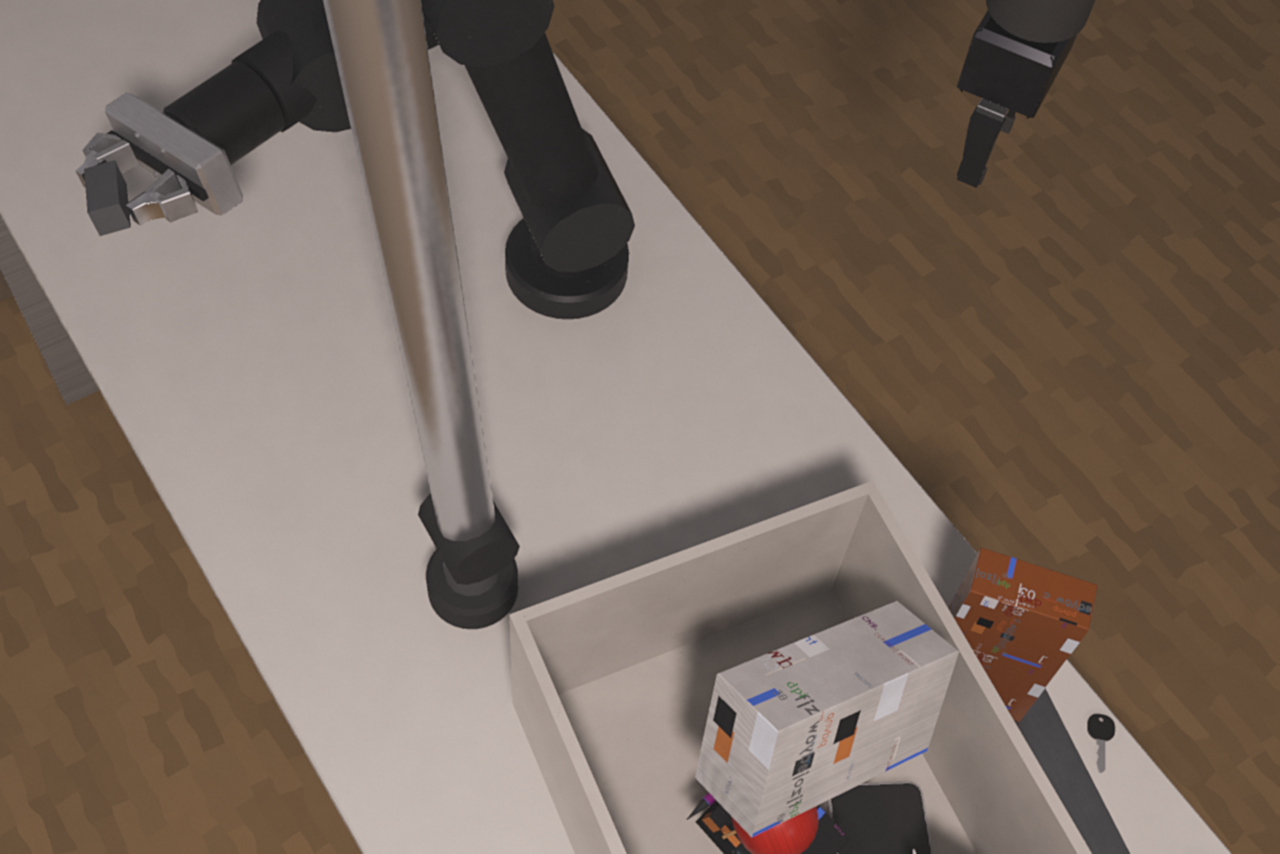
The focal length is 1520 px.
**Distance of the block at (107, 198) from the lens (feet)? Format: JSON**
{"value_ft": 3.7}

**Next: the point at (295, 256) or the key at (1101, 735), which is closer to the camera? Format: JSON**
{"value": "key at (1101, 735)"}

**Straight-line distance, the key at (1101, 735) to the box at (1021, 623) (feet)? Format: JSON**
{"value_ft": 0.6}

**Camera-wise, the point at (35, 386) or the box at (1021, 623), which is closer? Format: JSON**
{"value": "box at (1021, 623)"}

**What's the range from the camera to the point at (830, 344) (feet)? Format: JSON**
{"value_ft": 7.6}

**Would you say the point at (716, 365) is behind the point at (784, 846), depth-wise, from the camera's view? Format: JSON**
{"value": true}

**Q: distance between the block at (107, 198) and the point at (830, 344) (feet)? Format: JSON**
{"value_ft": 4.5}

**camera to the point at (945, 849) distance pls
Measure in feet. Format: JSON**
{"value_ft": 3.9}

